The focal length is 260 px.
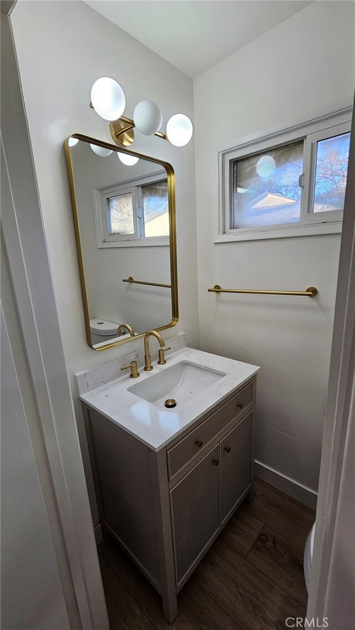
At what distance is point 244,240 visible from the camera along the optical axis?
1.44m

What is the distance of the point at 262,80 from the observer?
1.25 metres

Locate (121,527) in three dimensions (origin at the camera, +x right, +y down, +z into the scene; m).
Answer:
(-0.26, 0.98, 1.19)

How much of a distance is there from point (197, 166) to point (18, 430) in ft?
5.24

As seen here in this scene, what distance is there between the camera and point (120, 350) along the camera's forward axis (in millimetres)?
1303

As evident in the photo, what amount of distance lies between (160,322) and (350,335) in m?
1.19

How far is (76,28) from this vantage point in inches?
39.0

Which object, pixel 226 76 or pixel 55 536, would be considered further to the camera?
pixel 226 76

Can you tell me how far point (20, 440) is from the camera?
24.0 inches

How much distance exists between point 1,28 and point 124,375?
3.91 ft

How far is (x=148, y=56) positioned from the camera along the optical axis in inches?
48.9

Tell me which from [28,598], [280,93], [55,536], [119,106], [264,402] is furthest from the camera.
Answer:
[264,402]

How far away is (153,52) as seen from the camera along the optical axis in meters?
1.26

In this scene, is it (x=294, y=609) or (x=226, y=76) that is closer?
(x=294, y=609)

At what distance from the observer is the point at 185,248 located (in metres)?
1.59

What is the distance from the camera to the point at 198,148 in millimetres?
1538

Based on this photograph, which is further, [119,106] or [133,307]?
[133,307]

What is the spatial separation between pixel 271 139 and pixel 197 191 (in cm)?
48

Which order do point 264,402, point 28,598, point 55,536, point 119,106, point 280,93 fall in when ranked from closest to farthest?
point 28,598 → point 55,536 → point 119,106 → point 280,93 → point 264,402

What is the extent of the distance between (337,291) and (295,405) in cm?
124

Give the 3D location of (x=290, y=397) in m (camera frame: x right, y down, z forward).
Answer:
(0.64, 0.46, 1.45)

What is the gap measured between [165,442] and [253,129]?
4.94ft

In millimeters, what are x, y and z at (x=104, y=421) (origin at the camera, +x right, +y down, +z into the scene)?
(-306, 444, 1075)
